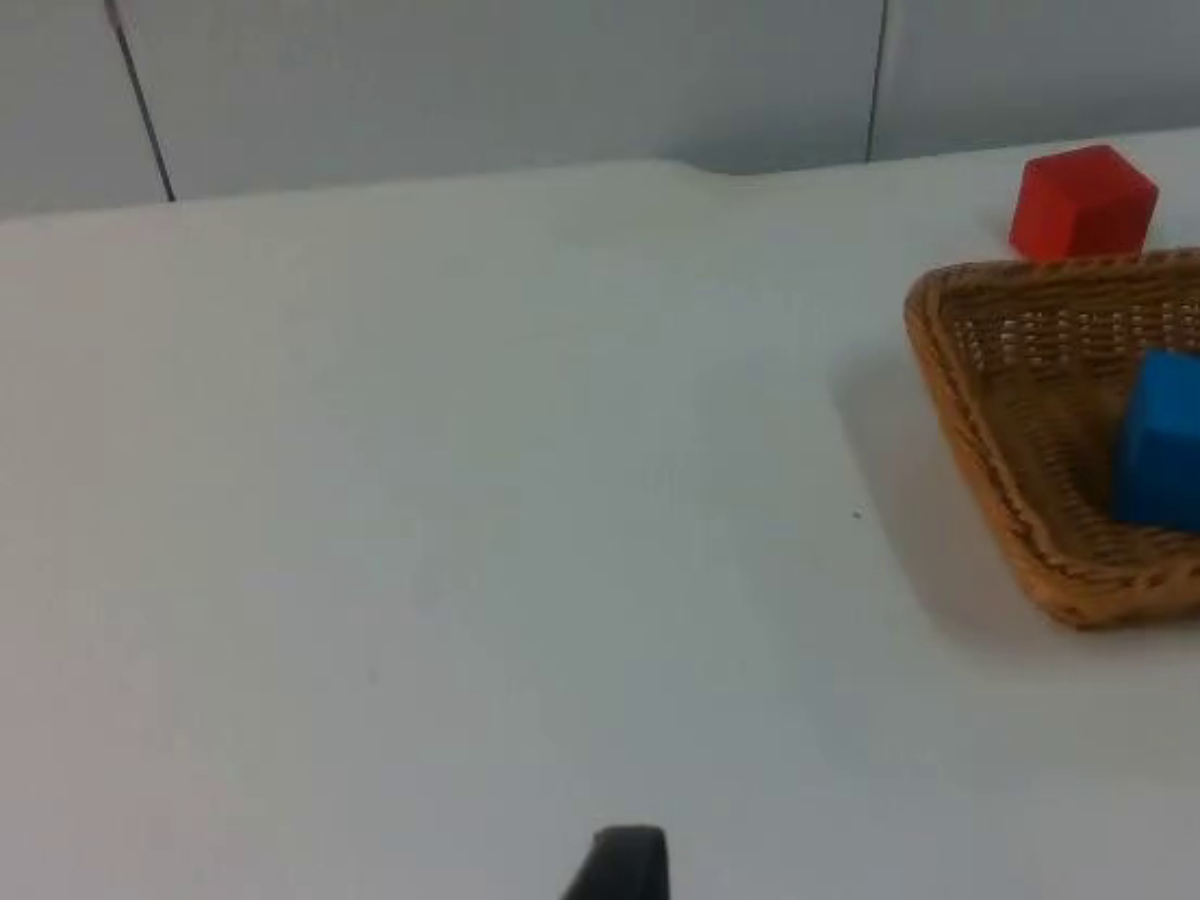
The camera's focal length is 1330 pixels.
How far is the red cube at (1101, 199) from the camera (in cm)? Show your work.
Actual size ≈ 7.0 cm
Edge pixels: (1015, 209), (1158, 194)
Size in pixels = √((1158 − 1015)² + (209 − 194)²) = 144 px
Depth = focal length × actual size / size in pixels = 1330 × 7.0 / 144 = 64.7 cm
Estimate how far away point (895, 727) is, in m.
0.491
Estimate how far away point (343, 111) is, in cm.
71.2
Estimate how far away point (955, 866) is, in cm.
45.2
